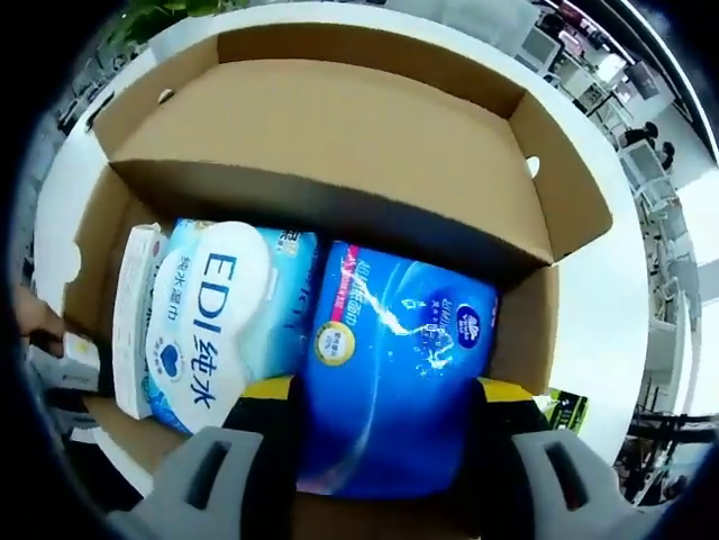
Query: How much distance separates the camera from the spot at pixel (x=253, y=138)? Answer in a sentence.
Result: I'd say 3.3 in.
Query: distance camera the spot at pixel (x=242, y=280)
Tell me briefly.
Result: Estimated at 3.6 in.
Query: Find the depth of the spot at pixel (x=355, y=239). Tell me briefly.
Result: 4.6 in.
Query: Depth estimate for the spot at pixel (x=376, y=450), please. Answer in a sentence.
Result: I'd say 3.4 in.
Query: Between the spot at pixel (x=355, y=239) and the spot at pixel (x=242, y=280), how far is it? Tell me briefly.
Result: Around 2.3 in, point to point.
